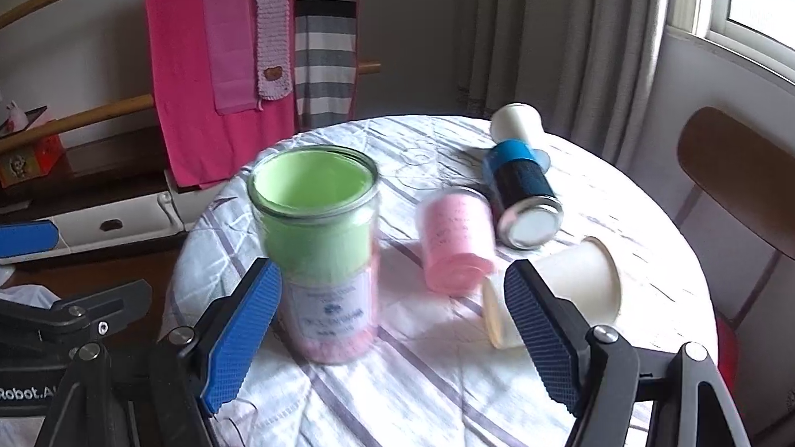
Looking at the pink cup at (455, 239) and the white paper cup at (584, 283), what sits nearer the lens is the white paper cup.
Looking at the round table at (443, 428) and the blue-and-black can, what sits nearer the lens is the round table.
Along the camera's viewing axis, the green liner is 158 mm out.
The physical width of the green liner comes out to 56 mm.
